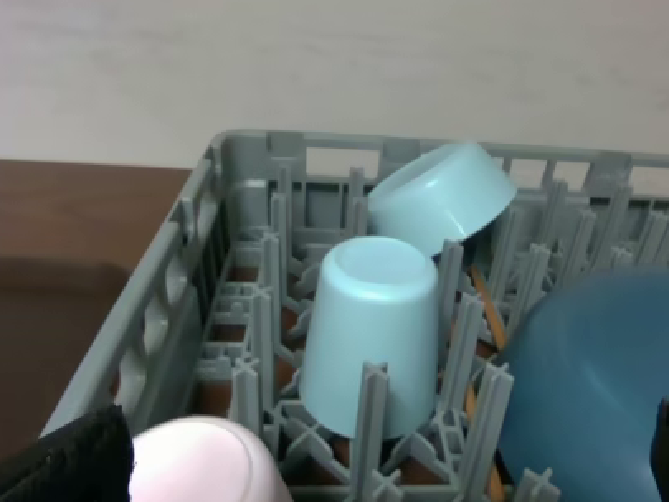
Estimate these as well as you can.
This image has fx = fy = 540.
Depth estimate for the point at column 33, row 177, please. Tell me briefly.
Maybe 581 millimetres.

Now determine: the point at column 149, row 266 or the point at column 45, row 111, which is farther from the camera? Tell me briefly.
The point at column 45, row 111 is farther.

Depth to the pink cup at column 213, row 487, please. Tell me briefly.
Around 160 millimetres.

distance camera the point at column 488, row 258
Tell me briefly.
Its depth is about 412 millimetres.

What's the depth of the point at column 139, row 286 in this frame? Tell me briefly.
Around 255 millimetres.

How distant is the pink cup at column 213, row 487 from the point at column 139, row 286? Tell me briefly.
Around 121 millimetres.

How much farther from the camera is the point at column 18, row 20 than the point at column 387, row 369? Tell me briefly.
I'd say 310 millimetres.

